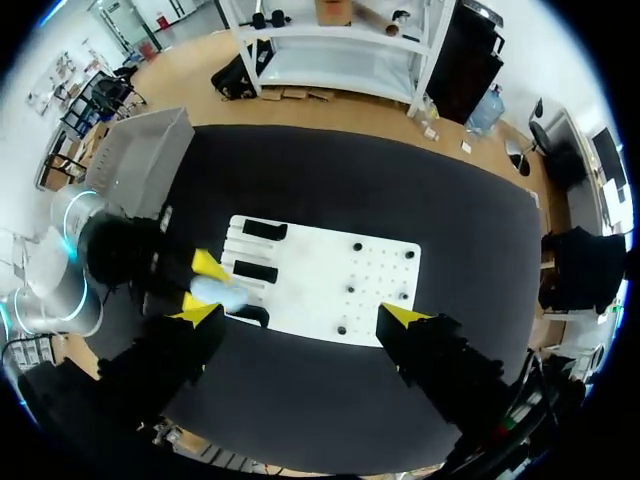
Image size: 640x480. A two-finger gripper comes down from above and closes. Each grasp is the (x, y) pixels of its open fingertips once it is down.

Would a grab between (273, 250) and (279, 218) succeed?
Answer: Yes

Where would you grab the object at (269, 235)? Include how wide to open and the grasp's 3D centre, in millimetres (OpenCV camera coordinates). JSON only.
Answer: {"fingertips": [[265, 247], [271, 219]], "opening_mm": 42, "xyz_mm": [-57, 0, 307]}

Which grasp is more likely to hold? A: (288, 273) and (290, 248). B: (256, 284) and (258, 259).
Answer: B

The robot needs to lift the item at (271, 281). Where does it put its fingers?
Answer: [[257, 286], [263, 258]]

